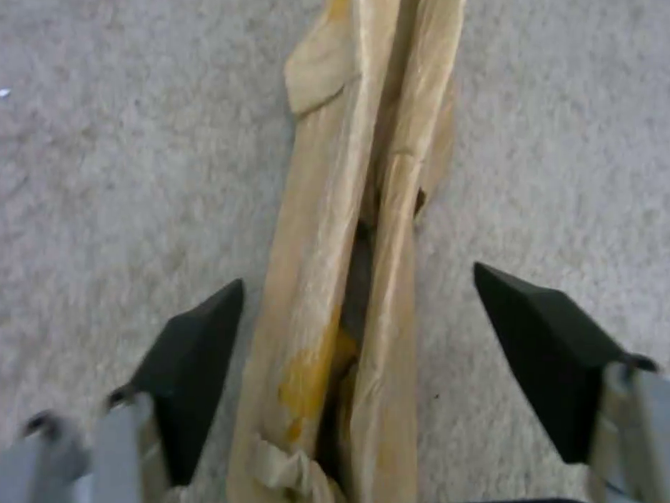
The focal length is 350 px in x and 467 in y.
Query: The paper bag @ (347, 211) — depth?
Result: Maybe 0.119 meters.
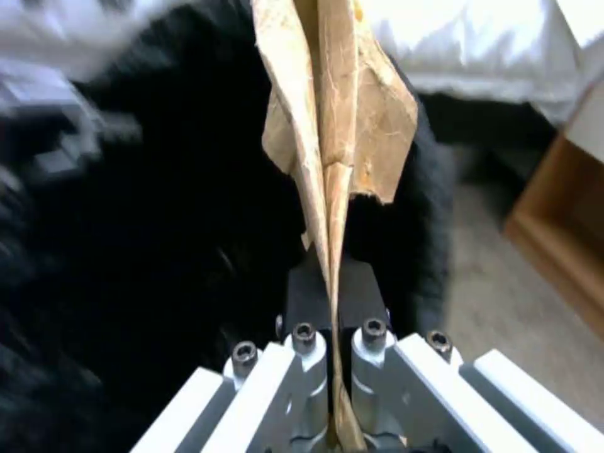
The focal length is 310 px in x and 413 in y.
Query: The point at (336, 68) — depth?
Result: Maybe 0.114 meters.
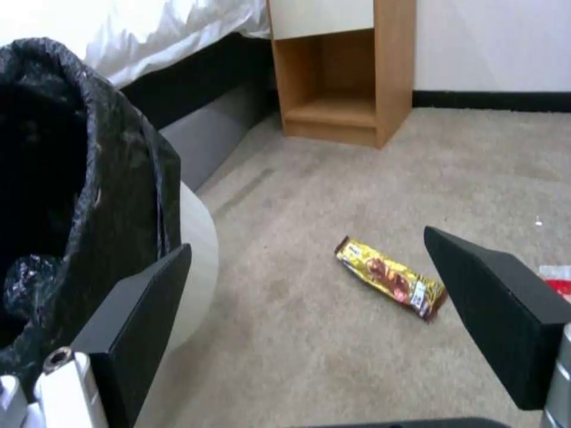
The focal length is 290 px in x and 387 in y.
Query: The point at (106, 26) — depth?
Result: Maybe 0.635 meters.
